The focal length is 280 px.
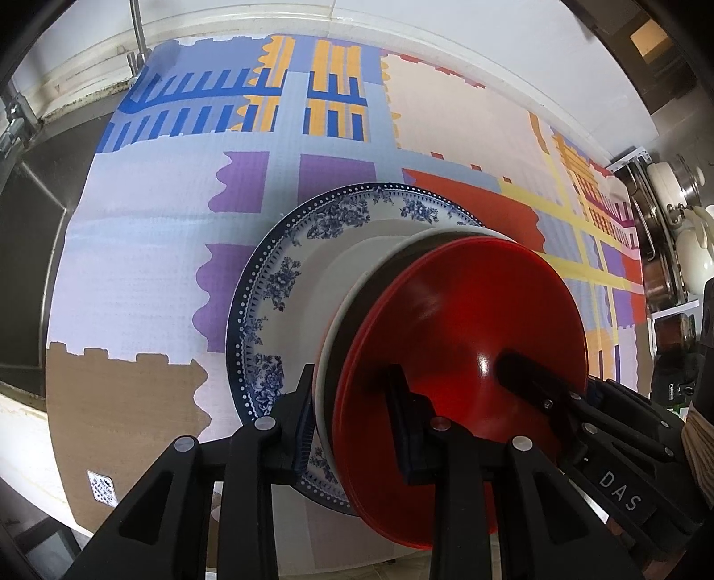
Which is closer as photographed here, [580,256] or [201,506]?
[201,506]

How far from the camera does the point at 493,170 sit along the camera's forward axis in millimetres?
255

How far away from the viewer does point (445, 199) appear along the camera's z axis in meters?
0.18

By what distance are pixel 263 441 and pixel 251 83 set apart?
0.30 meters

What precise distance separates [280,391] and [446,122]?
12.39 inches

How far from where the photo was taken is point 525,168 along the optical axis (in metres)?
0.28

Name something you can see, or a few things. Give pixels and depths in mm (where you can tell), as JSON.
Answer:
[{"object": "blue-and-white floral plate", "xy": [286, 277], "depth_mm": 146}, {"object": "white bowl", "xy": [357, 286]}, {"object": "colourful patterned mat", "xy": [156, 277], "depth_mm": 147}, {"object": "red bowl", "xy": [473, 339], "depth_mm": 131}]

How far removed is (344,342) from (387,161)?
0.19 metres

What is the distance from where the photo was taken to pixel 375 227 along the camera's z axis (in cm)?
16.9

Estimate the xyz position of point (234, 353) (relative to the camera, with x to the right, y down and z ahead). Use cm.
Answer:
(-6.0, 2.5, 12.7)

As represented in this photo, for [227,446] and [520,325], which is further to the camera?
[520,325]

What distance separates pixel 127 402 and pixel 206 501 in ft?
0.41

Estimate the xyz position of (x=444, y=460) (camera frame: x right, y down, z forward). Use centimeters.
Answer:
(2.5, 4.3, 6.4)

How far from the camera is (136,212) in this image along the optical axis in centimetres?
15.0

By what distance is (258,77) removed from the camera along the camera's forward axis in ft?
0.66

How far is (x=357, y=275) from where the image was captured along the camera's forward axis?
0.537 feet

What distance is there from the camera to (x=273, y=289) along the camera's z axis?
0.14 meters

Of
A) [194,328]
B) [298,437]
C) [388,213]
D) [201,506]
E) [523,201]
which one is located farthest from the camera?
[523,201]
